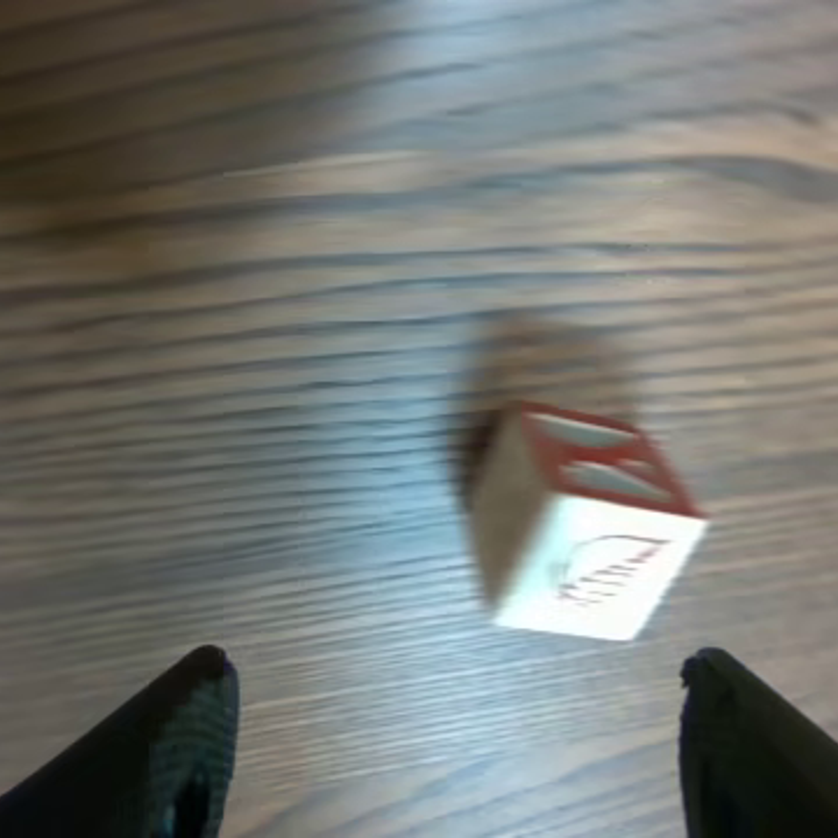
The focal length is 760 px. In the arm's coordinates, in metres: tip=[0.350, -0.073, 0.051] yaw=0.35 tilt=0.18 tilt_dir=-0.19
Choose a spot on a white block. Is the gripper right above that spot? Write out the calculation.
White block: pixel (590, 522)
Spot straight below the gripper: (399, 435)
Gap right in the picture ≈ 0.028 m
Gap up in the picture ≈ -0.001 m
Picture right, in the arm's axes = (cos(yaw), sin(yaw)) = (cos(0.35), sin(0.35)) = (0.939, 0.343)
Picture up, in the arm's axes = (-sin(yaw), cos(yaw)) = (-0.343, 0.939)
Move = gap right × picture right + gap up × picture up = 0.028 × (0.939, 0.343) + (-0.001) × (-0.343, 0.939) = (0.027, 0.009) m
Target = tip + move = (0.350, -0.073) + (0.027, 0.009) = (0.377, -0.064) m
Distance to move = √(0.027² + 0.009²) = 0.028 m
Lined up (within 0.02 m)? 0.028 ≥ 0.02, so no
